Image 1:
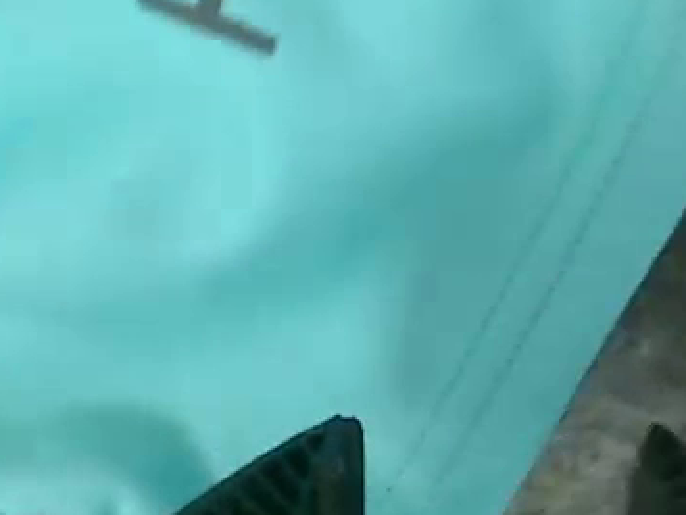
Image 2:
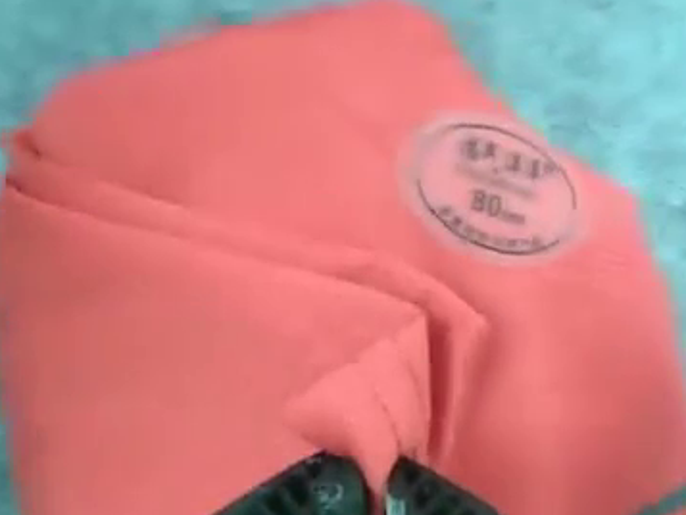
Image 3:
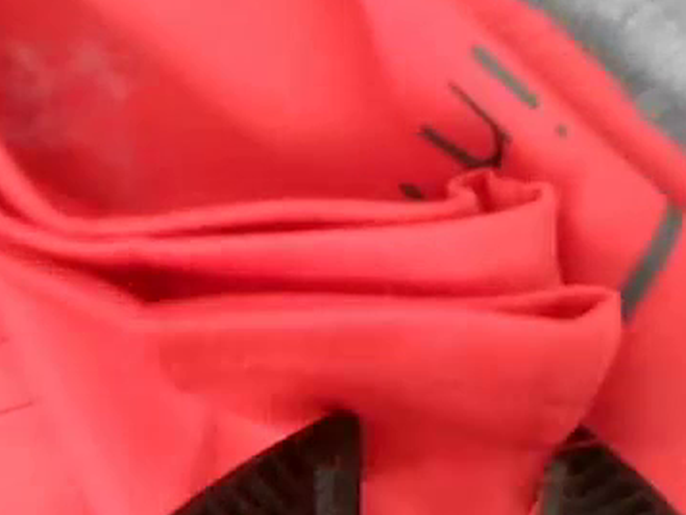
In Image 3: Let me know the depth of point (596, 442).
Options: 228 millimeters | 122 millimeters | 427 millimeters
122 millimeters
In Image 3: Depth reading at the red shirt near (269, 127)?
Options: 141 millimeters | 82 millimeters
141 millimeters
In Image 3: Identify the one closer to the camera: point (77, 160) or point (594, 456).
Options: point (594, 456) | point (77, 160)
point (594, 456)
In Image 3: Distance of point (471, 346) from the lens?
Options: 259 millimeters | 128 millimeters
128 millimeters
